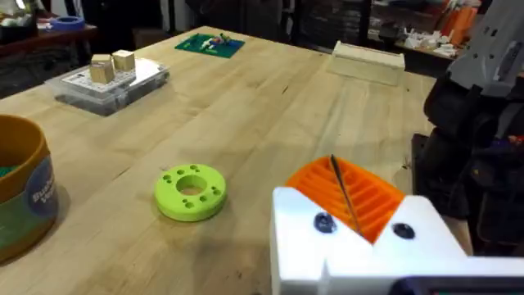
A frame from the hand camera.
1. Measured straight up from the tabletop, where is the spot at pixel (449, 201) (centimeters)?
~1.8 cm.
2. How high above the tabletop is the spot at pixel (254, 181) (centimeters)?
~0.0 cm.
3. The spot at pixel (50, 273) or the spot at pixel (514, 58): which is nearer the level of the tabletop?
The spot at pixel (50, 273).
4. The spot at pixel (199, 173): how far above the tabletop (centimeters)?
~2.0 cm.
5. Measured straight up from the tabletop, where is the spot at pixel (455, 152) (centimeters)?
~6.5 cm.
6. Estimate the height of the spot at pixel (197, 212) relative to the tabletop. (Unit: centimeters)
~1.7 cm.
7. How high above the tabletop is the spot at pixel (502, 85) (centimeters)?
~17.2 cm.
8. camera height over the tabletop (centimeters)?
~28.4 cm.
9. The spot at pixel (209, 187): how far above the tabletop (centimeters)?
~2.0 cm.
